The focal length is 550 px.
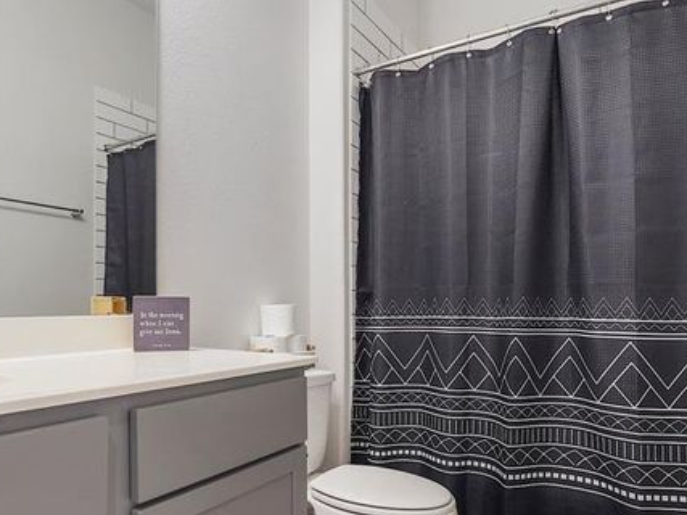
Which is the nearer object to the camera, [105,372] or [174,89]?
[105,372]

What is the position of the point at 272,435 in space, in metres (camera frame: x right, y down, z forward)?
(-0.16, 0.39, 1.14)

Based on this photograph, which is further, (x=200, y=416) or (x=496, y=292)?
(x=496, y=292)

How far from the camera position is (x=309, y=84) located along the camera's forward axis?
7.23ft

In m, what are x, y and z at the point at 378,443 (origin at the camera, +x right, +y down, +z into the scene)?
(0.13, 0.71, 2.01)

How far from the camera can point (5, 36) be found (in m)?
1.26

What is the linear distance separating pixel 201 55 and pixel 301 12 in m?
0.64

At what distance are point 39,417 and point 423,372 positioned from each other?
144 cm

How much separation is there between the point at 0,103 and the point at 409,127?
53.5 inches

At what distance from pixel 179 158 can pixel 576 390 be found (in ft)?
4.59

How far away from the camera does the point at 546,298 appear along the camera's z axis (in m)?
1.81

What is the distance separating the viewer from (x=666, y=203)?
164cm

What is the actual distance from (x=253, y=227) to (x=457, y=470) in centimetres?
110

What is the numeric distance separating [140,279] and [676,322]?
1501 millimetres

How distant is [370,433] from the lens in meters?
2.04

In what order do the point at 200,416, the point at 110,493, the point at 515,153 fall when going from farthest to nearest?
the point at 515,153, the point at 200,416, the point at 110,493

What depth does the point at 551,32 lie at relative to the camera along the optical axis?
1.85 m

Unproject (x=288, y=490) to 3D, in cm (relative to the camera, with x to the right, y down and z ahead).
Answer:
(-13, 52, 118)

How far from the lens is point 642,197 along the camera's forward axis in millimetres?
1662

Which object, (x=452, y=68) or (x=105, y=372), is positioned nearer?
(x=105, y=372)

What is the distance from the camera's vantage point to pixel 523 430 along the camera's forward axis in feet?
5.83

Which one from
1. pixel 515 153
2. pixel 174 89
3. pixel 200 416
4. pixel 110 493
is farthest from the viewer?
pixel 515 153

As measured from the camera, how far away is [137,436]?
85 cm
